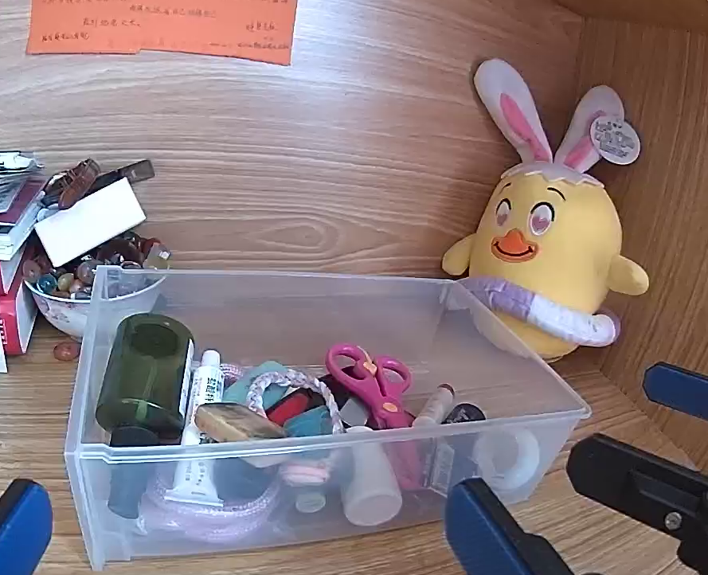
the depth at the dark green jar at (144, 374)? [mm] Reply in plain English.
Answer:
Somewhere near 199 millimetres.
From the camera, how far is point (154, 88)? [mm] Reply in plain English.
Answer:
It's 339 millimetres away.
Estimate depth: the yellow plush chick at (545, 255). [mm] Reply in plain English.
Answer:
The yellow plush chick at (545, 255) sits about 390 millimetres away.
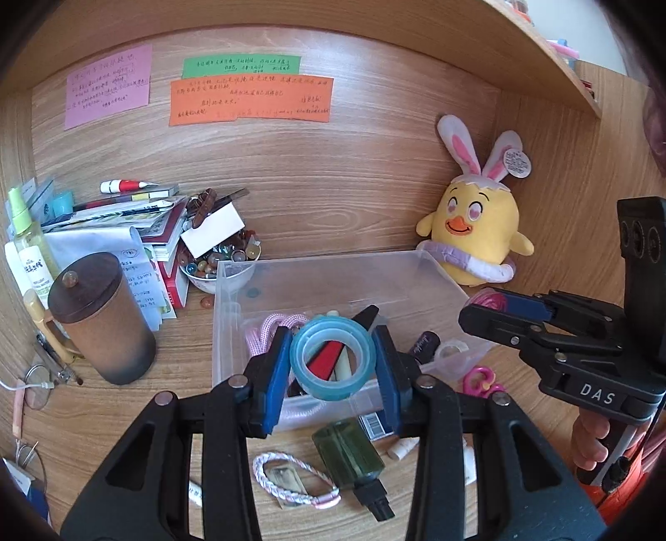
the depth at the green bottle at (348, 456)? [mm] Reply in plain English.
Answer:
Somewhere near 152 millimetres.
From the camera, how far is the blue tape roll at (332, 361)? [mm] Reply in plain English.
Answer:
It's 213 millimetres away.
Estimate depth: point (282, 135). [mm] Reply in plain English.
Answer:
Point (282, 135) sits about 297 millimetres away.
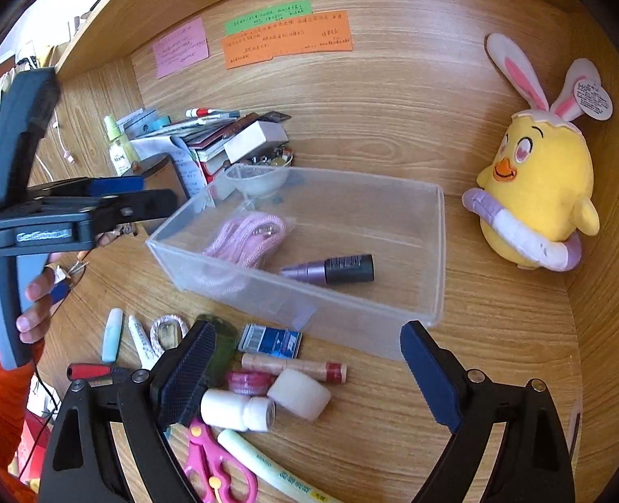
the depth at point (372, 413)? [mm] Reply in plain English.
Answer:
Somewhere near 151 millimetres.
From the camera, how far is the white bottle at (236, 408)? [mm] Reply in plain English.
Answer:
It's 139 millimetres away.
Estimate depth: point (388, 108). [mm] Reply in plain English.
Answer:
Point (388, 108) sits about 292 millimetres away.
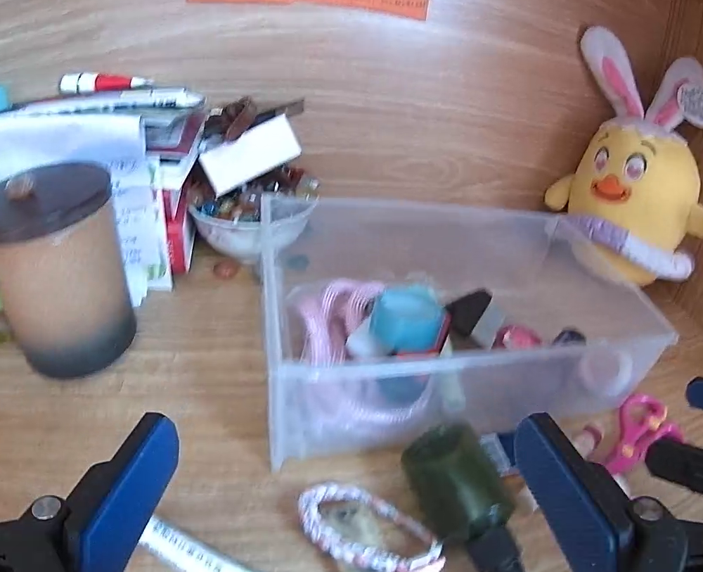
the depth at point (157, 62)? [mm] Reply in plain English.
Answer:
Somewhere near 311 millimetres.
From the camera, how far is point (246, 414)? [mm] Reply in plain English.
Answer:
It's 237 millimetres away.
Estimate depth: point (427, 285). [mm] Reply in plain English.
Answer:
Point (427, 285) sits about 362 millimetres away.
